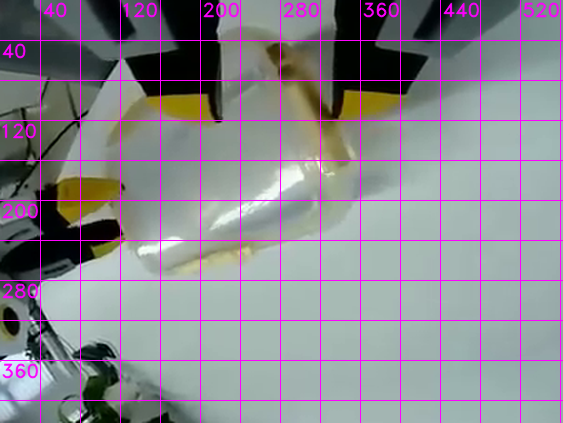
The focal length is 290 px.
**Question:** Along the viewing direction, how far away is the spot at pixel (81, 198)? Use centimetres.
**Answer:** 16.2

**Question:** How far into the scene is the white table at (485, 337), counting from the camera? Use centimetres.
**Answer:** 16.5

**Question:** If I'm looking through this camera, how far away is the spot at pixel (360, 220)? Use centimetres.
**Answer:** 19.2

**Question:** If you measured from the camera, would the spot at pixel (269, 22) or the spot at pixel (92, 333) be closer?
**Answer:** spot at pixel (269, 22)

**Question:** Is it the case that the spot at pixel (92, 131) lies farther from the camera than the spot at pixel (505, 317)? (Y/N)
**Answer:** Y.

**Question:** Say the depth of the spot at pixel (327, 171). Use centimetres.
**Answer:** 12.3

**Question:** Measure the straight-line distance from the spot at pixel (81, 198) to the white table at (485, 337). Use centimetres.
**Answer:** 31.3

